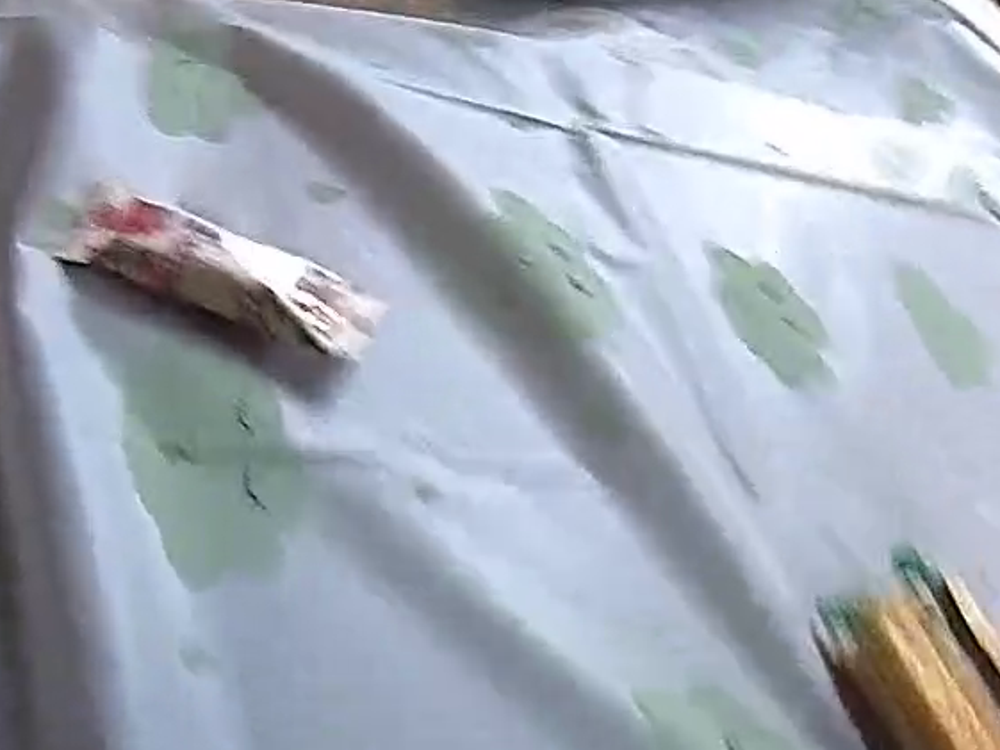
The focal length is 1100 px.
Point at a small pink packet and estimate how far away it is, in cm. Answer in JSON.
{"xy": [225, 275], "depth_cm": 27.8}
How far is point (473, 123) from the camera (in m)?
0.369
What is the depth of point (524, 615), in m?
0.258
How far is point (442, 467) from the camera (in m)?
0.277
